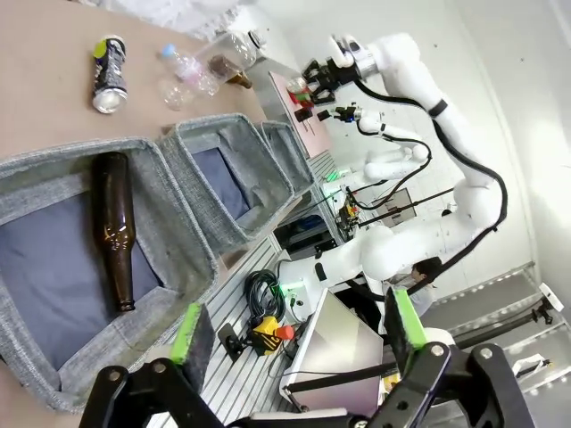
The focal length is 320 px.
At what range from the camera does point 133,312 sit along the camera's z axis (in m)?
0.366

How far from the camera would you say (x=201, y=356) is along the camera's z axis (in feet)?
0.386

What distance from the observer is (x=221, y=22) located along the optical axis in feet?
3.042

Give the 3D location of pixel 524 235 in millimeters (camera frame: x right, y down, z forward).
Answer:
(3007, 214, 3310)

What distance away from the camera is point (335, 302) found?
1.265 m

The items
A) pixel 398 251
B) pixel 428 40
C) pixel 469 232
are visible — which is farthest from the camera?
pixel 428 40

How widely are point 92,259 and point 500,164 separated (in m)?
3.862

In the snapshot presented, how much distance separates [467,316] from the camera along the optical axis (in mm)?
3414

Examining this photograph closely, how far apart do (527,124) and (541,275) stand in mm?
2283

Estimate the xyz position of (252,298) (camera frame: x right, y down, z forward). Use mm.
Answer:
(-92, 216, 860)

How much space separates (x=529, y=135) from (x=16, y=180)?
3.513m

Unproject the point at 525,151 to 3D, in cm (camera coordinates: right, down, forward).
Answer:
(250.6, -71.0, 268.9)

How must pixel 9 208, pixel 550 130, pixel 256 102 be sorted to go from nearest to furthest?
1. pixel 9 208
2. pixel 256 102
3. pixel 550 130

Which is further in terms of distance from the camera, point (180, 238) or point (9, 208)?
point (180, 238)

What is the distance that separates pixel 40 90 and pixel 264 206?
0.533 m

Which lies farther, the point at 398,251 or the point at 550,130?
the point at 550,130

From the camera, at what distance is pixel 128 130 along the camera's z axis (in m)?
0.474

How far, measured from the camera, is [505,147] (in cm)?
296.5

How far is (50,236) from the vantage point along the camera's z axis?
0.294 m

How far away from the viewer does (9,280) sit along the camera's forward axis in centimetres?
23.1

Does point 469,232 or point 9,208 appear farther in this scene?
point 469,232

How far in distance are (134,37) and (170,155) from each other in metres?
0.327

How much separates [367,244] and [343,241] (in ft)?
3.897
